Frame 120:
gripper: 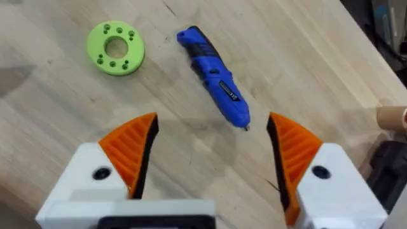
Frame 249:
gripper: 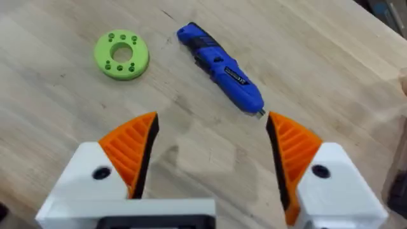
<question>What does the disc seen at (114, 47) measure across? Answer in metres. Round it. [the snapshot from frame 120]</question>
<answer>0.09</answer>
